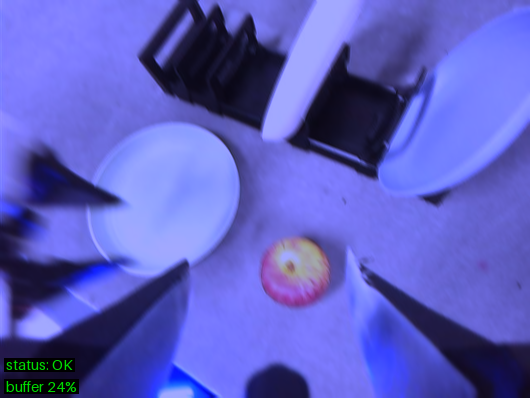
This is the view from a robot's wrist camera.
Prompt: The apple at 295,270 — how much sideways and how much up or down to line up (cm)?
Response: 2.5 to the right, then 12.7 down

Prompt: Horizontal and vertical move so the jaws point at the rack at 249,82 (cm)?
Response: 2.9 to the left, then 3.3 up

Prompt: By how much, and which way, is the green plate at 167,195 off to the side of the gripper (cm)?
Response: 13.5 to the left

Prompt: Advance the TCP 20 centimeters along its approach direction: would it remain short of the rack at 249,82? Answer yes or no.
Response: Yes

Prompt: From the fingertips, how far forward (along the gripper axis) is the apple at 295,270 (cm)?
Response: 20.0

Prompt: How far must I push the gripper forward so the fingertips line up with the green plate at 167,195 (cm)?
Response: 33.9

